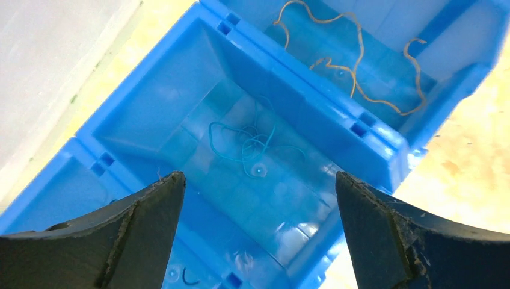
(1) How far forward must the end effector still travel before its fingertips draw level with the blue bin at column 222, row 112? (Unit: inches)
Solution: I'd say 6.0 in.
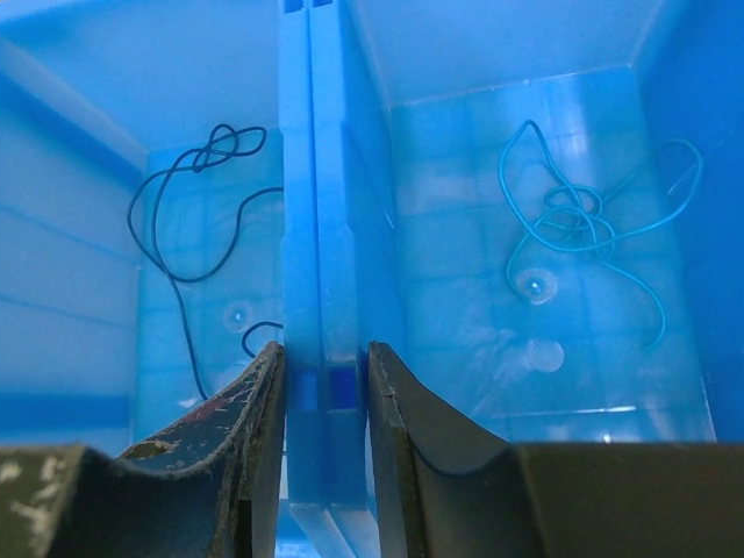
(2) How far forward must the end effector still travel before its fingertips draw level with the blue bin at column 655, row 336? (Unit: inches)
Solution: I'd say 1.7 in.
